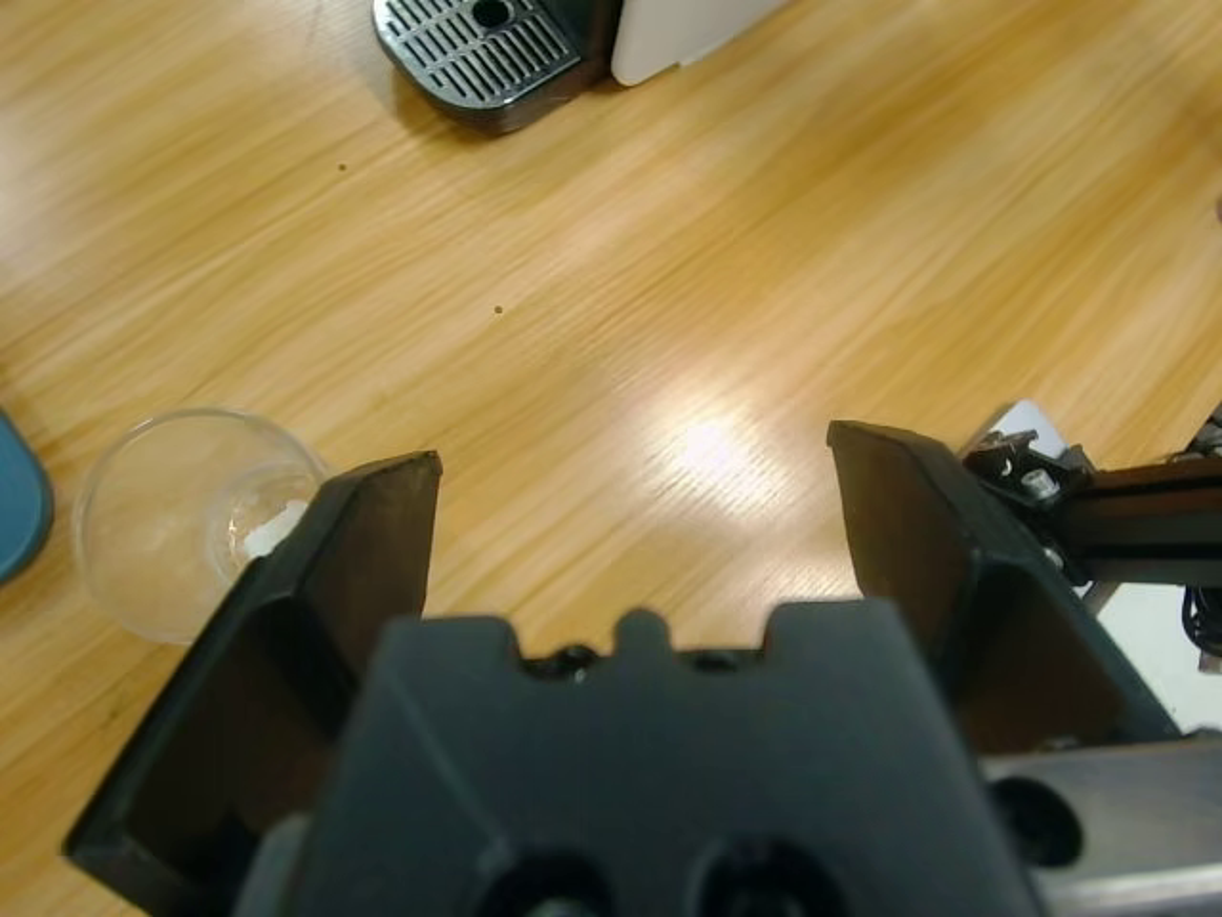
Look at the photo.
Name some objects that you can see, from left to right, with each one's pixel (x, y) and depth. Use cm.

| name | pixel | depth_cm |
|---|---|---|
| blue object | [25, 491] | 22.9 |
| black coffee machine | [489, 65] | 26.7 |

